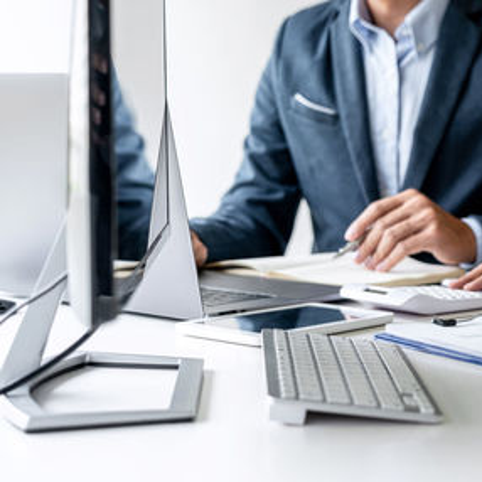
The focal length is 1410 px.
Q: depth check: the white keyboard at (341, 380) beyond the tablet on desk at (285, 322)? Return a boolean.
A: false
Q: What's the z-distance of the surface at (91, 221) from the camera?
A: The depth is 82.5 centimetres.
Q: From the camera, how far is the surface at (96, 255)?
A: Estimated at 83.5 centimetres.
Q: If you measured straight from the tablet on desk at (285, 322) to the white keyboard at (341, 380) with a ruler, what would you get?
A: About 22.0 centimetres apart.
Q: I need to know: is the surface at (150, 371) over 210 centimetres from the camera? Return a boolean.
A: false
